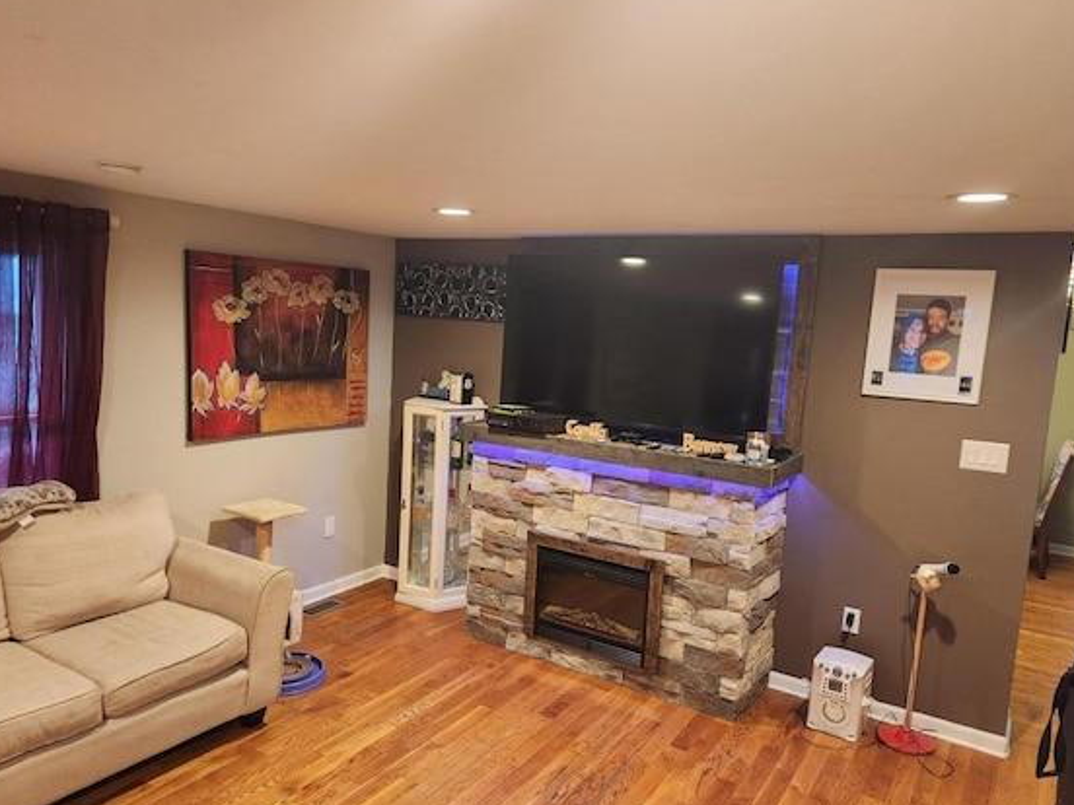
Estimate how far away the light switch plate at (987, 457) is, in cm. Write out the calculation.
Endpoints: (959, 454), (1009, 459)
Actual span ≈ 21.1 cm
Span in pixels = √((1009 - 959)² + (459 - 454)²) = 50 px
Focal length ≈ 800 px
Distance = focal length · actual span / span in pixels = 800 · 21.1 / 50 = 337.6 cm
